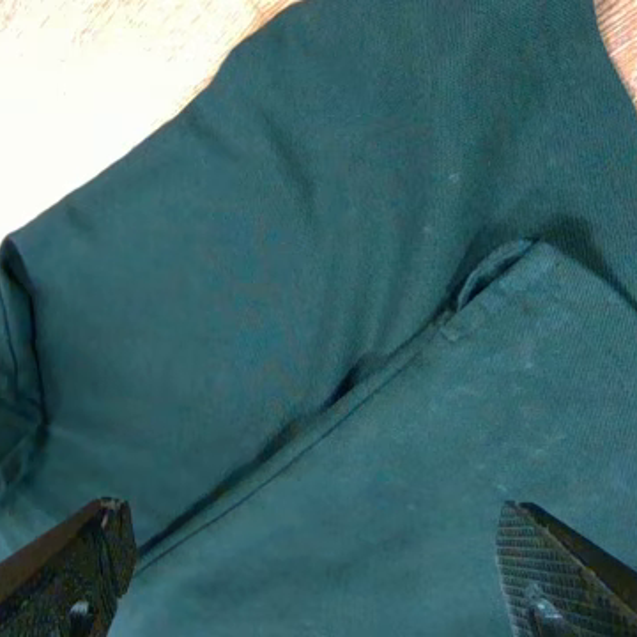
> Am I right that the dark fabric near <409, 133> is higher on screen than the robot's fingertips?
yes
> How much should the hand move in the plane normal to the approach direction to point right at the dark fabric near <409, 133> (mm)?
right by 34mm and up by 45mm
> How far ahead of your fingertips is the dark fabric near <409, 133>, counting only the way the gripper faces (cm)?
about 15.1cm
